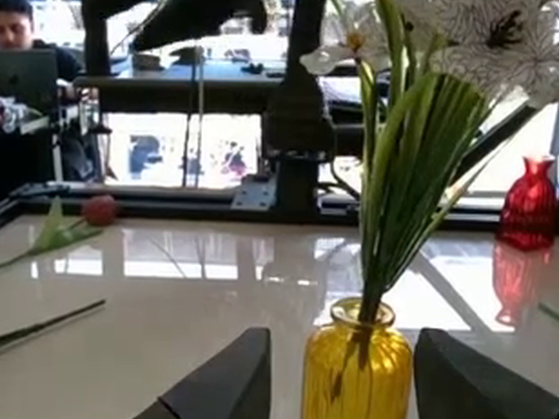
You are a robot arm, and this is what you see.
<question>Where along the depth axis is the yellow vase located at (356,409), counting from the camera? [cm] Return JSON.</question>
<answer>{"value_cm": 31.7}</answer>
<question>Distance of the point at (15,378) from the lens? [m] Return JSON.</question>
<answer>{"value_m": 0.437}</answer>
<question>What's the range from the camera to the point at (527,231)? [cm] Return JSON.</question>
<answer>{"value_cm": 75.1}</answer>
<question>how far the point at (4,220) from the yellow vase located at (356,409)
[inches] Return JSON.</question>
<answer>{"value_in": 24.6}</answer>
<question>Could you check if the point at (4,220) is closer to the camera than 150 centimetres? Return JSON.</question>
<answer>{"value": true}</answer>
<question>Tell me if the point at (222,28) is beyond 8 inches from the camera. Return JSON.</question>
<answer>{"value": true}</answer>
